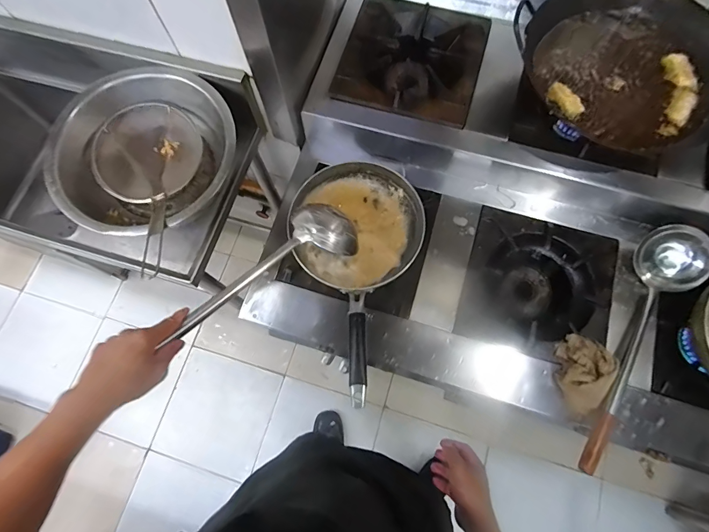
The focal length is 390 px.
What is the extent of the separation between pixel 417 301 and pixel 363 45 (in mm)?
594

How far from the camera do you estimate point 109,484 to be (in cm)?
132.6

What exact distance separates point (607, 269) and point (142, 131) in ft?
3.373

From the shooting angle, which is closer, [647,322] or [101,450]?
[647,322]

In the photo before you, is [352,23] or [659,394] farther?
[352,23]

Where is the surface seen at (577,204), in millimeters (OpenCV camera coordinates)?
(491, -136, 871)

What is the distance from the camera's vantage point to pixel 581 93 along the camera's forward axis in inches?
29.67

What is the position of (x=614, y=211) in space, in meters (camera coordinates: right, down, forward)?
(0.567, -0.118, 0.861)

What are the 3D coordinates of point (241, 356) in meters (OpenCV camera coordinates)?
(-0.433, 0.346, 1.498)

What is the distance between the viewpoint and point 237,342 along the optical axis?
1.512m

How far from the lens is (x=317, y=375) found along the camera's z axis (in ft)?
4.910

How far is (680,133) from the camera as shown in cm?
71.4

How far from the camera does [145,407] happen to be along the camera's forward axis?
141.4 cm

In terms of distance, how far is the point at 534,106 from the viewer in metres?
0.824

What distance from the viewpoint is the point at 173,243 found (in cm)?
79.4

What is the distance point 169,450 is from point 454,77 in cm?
147.5

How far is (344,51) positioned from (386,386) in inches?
43.37

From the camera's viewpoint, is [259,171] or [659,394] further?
[259,171]

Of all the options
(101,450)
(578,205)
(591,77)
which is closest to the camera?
(591,77)

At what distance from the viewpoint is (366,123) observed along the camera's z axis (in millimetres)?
884

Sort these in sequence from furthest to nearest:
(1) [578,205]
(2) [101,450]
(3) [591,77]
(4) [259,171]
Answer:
(2) [101,450] > (4) [259,171] > (1) [578,205] > (3) [591,77]

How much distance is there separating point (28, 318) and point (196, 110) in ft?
4.312

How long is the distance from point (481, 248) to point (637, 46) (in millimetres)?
493
